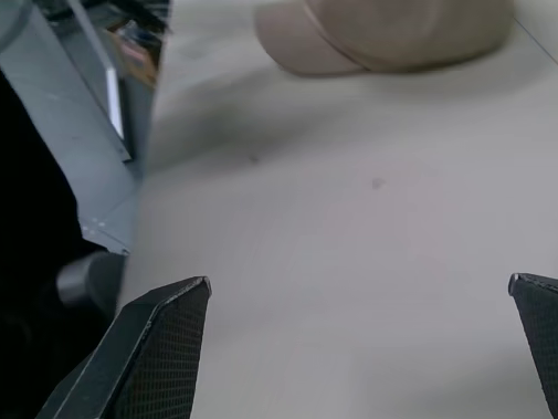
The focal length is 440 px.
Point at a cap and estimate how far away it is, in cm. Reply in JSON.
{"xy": [389, 32], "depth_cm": 38.6}
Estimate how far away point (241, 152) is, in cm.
38.4
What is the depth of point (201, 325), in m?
0.096
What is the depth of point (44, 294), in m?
0.459
